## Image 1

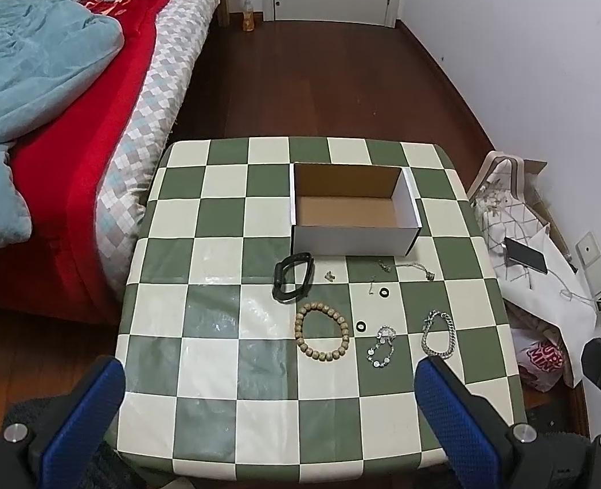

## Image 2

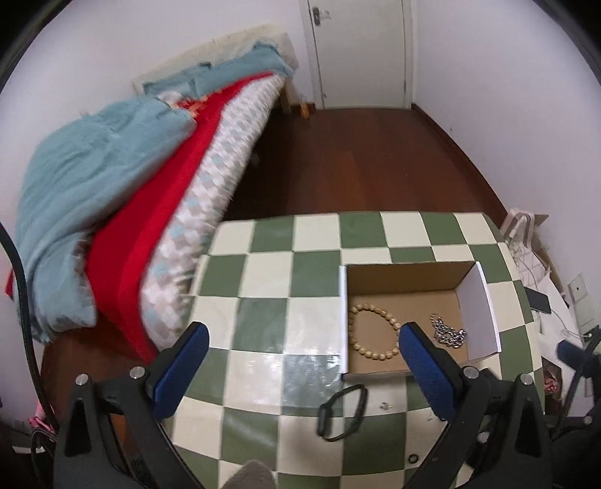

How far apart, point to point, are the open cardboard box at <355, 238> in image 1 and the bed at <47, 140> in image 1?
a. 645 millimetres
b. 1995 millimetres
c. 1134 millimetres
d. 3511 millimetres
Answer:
a
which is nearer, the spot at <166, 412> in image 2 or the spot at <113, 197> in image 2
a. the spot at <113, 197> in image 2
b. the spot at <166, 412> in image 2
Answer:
b
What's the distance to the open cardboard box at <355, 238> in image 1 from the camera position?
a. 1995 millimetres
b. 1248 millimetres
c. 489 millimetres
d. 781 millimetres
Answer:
c
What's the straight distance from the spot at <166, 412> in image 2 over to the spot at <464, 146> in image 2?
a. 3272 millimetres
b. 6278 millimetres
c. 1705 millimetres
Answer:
c
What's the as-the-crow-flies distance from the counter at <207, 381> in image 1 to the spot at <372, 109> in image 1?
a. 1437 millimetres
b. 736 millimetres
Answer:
a
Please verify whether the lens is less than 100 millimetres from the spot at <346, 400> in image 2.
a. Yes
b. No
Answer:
b
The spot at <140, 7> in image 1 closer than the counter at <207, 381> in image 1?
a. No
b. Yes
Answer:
a
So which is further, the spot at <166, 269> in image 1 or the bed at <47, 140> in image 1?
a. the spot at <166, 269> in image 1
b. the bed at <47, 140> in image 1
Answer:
b
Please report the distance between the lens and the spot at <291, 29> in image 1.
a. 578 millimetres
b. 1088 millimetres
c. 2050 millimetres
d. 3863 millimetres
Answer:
c
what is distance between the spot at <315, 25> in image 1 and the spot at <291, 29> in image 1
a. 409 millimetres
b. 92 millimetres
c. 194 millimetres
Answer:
c
